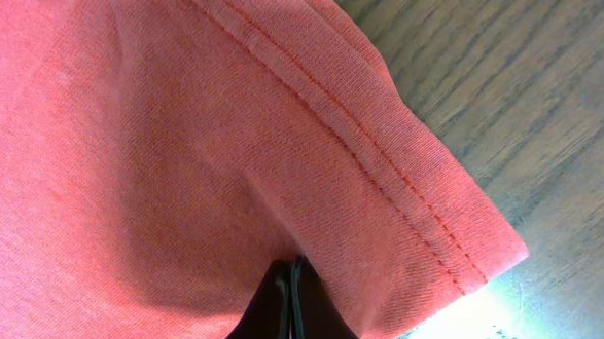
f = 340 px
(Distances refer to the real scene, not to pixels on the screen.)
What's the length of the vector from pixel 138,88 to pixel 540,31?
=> About 10.3 cm apart.
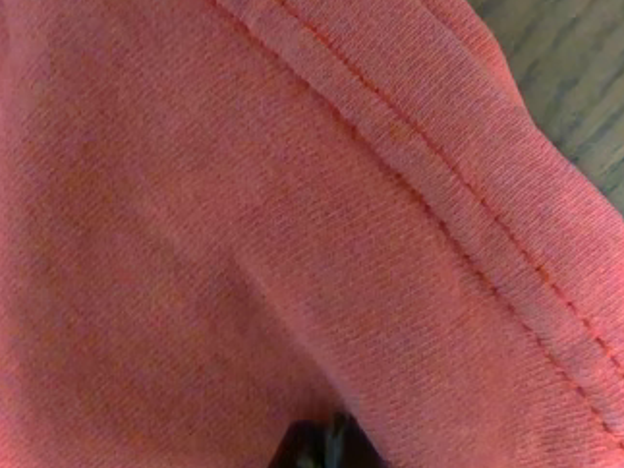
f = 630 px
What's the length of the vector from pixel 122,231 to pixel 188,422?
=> About 3.1 cm apart.
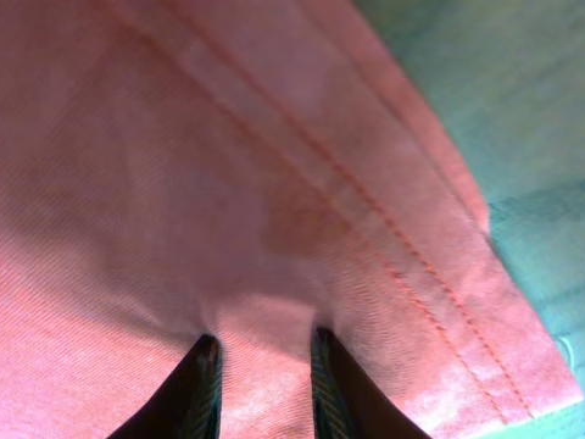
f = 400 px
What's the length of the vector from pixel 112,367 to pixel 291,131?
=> About 7.3 cm apart.
